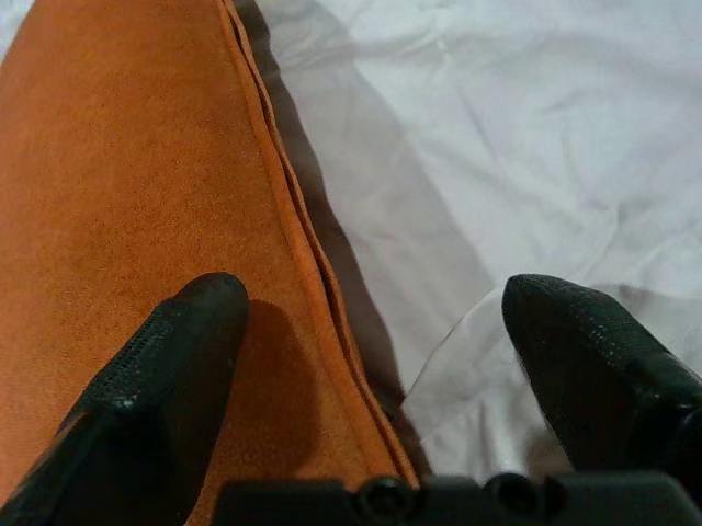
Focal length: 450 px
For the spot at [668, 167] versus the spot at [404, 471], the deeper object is the spot at [668, 167].
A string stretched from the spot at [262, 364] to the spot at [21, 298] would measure 3 in.
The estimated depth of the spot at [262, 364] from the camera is 4 in.
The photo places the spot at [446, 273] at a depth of 7 in.
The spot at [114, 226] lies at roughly 5 in from the camera.
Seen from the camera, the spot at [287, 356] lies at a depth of 4 in.
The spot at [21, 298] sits 5 in from the camera.
